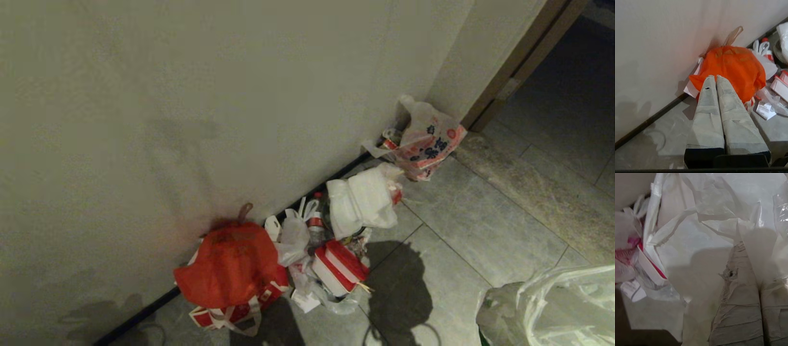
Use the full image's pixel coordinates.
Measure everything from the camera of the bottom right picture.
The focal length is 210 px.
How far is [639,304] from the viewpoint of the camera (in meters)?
0.78

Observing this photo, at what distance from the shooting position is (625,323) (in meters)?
0.77

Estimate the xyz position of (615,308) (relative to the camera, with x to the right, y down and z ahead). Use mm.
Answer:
(-296, 175, 791)

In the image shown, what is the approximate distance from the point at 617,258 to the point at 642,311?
0.657 feet

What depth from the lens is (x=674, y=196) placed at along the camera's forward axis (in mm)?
755

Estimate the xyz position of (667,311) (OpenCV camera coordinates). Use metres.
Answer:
(-0.113, 0.179, 0.745)

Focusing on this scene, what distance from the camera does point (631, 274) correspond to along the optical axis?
2.413ft

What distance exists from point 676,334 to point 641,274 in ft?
0.78

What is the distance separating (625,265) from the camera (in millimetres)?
750

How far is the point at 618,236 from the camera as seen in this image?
27.69 inches

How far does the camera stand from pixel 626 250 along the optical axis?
0.77 meters

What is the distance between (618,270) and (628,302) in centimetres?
13.6

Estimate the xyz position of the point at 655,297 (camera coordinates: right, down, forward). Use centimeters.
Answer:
(-14.4, 12.3, 70.5)

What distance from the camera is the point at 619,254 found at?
0.76 m

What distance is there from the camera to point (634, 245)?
2.524 ft
